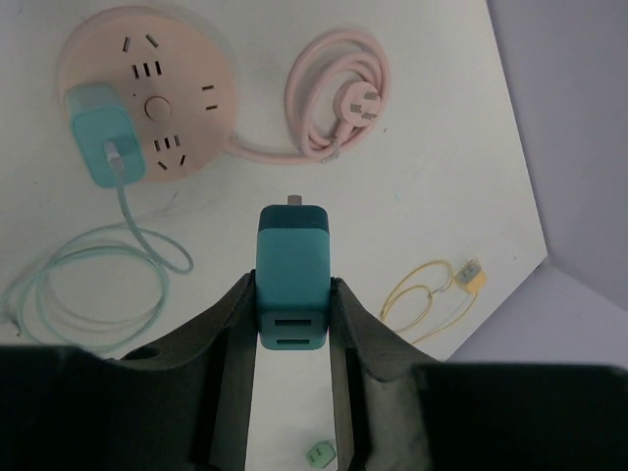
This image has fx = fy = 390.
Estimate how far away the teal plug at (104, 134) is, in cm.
17.8
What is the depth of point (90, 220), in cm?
27.5
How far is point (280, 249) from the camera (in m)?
0.135
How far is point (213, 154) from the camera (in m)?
0.266
